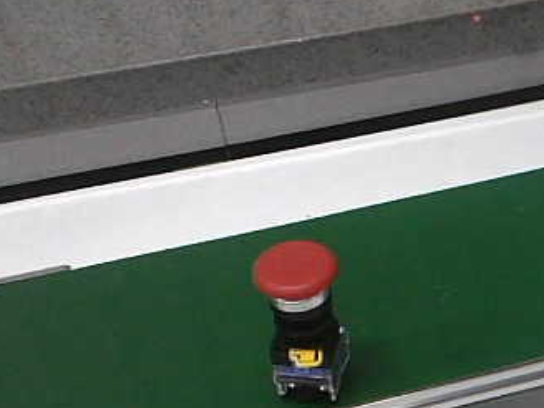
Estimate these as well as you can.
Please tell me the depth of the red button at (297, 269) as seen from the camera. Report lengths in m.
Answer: 0.357m, roughly.
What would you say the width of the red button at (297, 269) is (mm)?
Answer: Around 36mm across.
